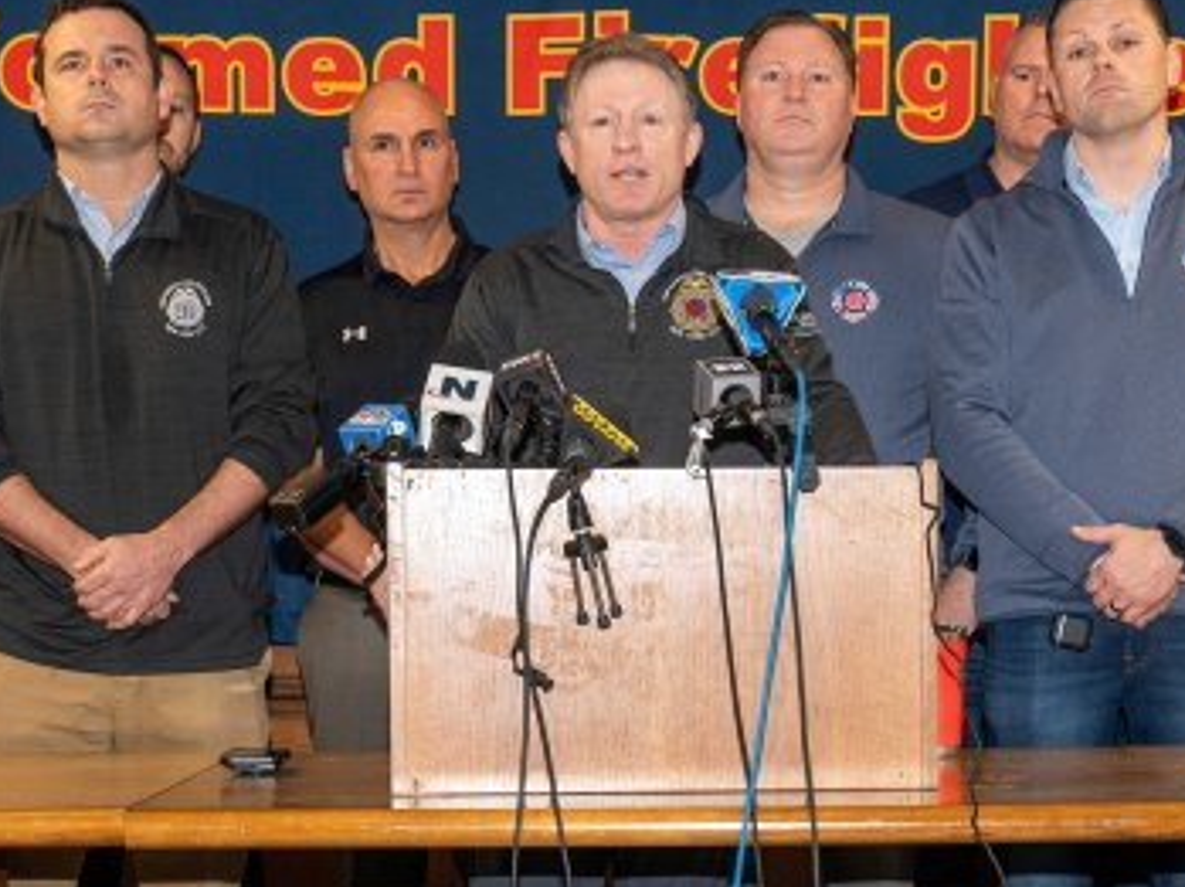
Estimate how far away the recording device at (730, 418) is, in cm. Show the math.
Opposite edges: (726, 357), (726, 465)
Real size parallel to the image plane ≈ 11.6 cm
Apparent size = 465 − 357 = 108 px
Focal length ≈ 2190 px
Distance = focal length × real size ÷ apparent size = 2190 × 11.6 ÷ 108 = 235.2 cm
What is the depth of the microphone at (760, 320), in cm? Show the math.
Opposite edges: (716, 296), (806, 296)
Real size parallel to the image plane ≈ 9.9 cm
Apparent size = 806 − 716 = 90 px
Distance = focal length × real size ÷ apparent size = 2190 × 9.9 ÷ 90 = 240.9 cm
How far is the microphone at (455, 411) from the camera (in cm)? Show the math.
Opposite edges: (454, 364), (454, 459)
Real size parallel to the image plane ≈ 10.6 cm
Apparent size = 459 − 364 = 95 px
Distance = focal length × real size ÷ apparent size = 2190 × 10.6 ÷ 95 = 244.4 cm
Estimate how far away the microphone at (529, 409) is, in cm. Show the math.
Opposite edges: (529, 352), (529, 466)
Real size parallel to the image plane ≈ 12.8 cm
Apparent size = 466 − 352 = 114 px
Distance = focal length × real size ÷ apparent size = 2190 × 12.8 ÷ 114 = 245.9 cm
